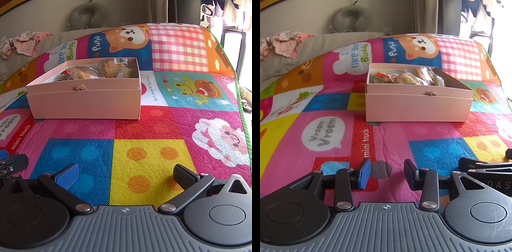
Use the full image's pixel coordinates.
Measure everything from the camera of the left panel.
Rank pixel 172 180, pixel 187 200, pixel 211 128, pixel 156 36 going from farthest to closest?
1. pixel 156 36
2. pixel 211 128
3. pixel 172 180
4. pixel 187 200

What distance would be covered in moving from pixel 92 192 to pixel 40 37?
1.243 m

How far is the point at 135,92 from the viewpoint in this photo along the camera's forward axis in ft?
0.682

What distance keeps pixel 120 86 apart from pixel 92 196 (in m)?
0.150

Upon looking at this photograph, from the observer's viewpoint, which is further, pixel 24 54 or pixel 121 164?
pixel 24 54

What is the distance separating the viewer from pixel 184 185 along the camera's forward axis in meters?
0.106

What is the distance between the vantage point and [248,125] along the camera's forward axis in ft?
0.790

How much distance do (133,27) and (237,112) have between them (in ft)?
1.346

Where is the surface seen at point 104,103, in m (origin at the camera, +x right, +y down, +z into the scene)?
(-0.032, -0.034, 0.219)

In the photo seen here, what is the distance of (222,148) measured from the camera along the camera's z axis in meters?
0.186

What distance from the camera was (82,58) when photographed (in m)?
0.408

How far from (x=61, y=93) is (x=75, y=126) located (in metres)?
0.059

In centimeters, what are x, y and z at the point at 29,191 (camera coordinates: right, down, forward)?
(-5.2, 3.5, 5.9)

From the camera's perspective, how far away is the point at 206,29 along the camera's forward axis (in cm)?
38.6

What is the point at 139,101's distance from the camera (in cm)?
21.6

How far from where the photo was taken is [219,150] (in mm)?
184

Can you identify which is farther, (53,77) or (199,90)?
(199,90)
